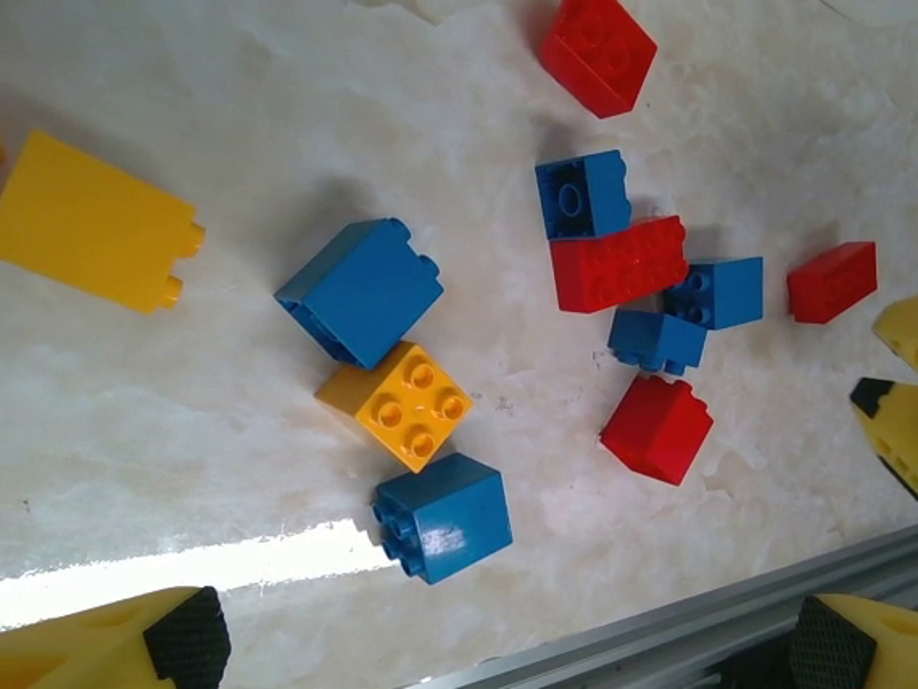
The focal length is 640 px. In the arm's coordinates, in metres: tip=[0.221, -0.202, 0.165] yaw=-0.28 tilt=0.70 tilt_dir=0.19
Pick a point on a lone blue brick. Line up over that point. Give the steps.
Lone blue brick: at (443, 515)
Spot straight below the gripper: (239, 433)
Gap right in the picture ≈ 0.060 m
Gap up in the picture ≈ -0.033 m
Picture right, in the arm's axes = (cos(yaw), sin(yaw)) = (cos(-0.28), sin(-0.28)) = (0.961, -0.276)
Picture up, in the arm's axes = (-sin(yaw), cos(yaw)) = (0.276, 0.961)
Move = gap right · picture right + gap up · picture up = 0.060 · (0.961, -0.276) + (-0.033) · (0.276, 0.961) = (0.049, -0.048) m
Target = tip + move = (0.221, -0.202) + (0.049, -0.048) = (0.270, -0.250) m
Distance to move = √(0.049² + (-0.048)²) = 0.069 m
Lined up before moving (within 0.02 m)? 0.069 ≥ 0.02, so no
